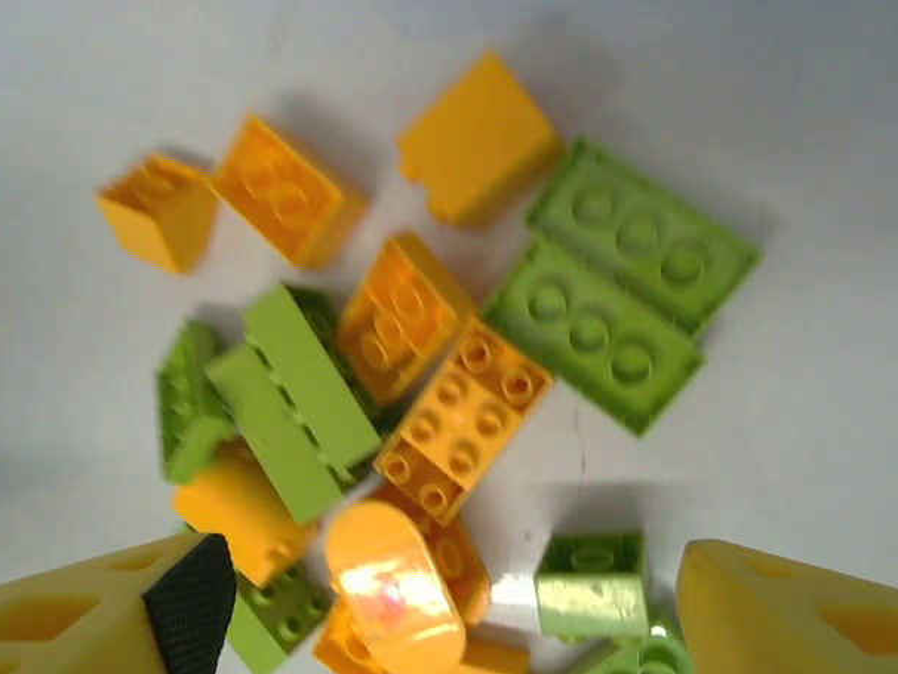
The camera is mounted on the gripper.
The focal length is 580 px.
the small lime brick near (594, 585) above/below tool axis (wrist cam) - 6 cm down
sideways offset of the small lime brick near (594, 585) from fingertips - 4 cm right
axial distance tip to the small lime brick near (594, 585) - 5 cm
